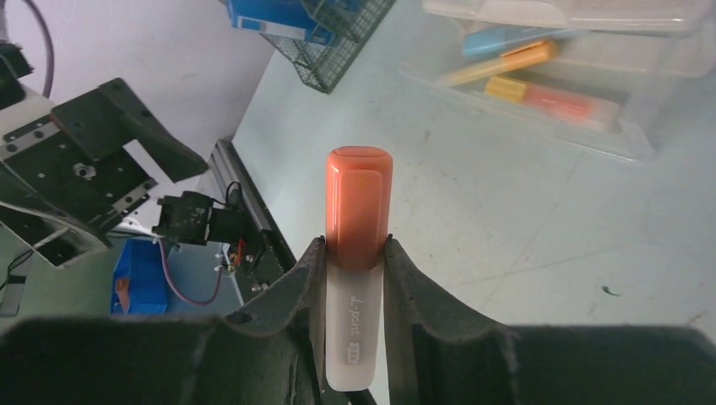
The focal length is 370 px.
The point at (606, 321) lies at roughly 265 millimetres from the camera.
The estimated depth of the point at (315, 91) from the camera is 625 millimetres.
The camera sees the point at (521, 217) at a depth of 327 millimetres.
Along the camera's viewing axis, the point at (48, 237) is 257 millimetres out.
